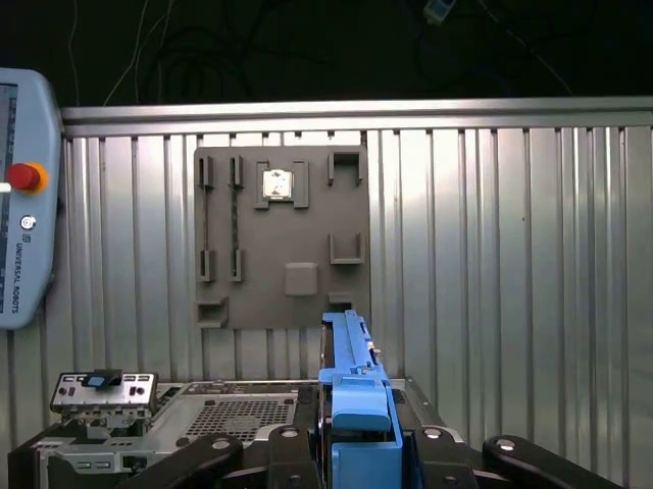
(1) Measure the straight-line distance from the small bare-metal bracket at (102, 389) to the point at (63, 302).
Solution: 7.4 in
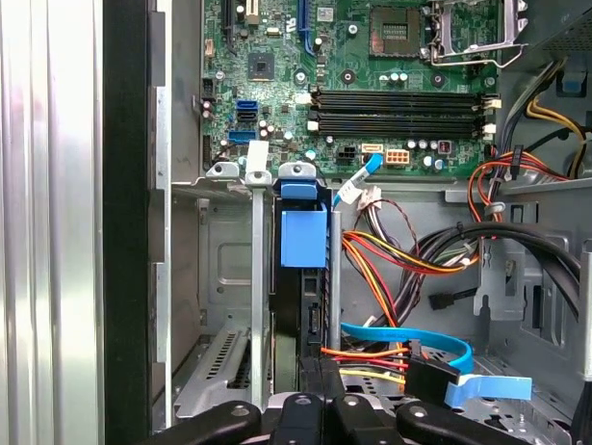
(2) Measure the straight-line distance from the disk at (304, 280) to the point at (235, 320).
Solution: 6.6 in
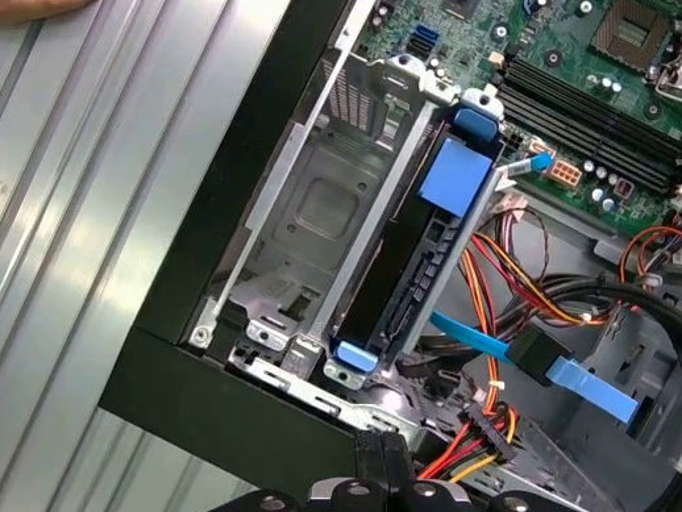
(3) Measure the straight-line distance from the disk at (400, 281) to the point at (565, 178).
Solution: 7.3 in
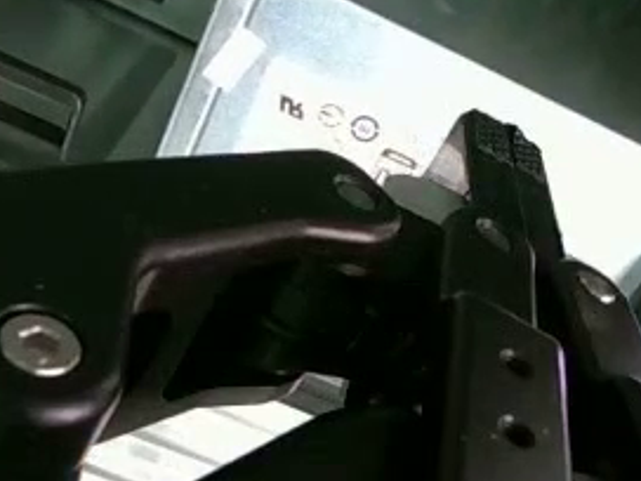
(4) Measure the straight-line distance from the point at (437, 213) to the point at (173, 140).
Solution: 4.2 in
